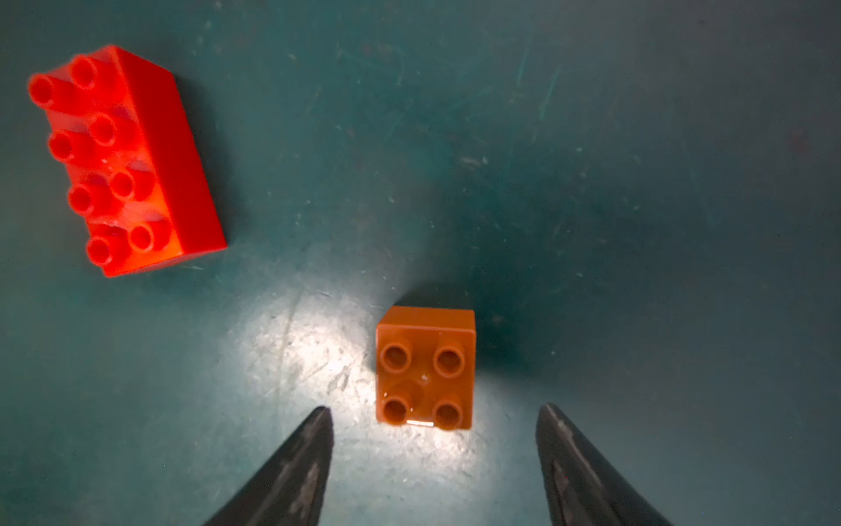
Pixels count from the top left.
(1) Compared with the red brick at (123,158), is the orange brick at (425,367) on the right or the left in the picture?
Solution: right
(2) In the image, should the red brick at (123,158) move up or down to reach the orange brick at (425,367)?
Solution: down
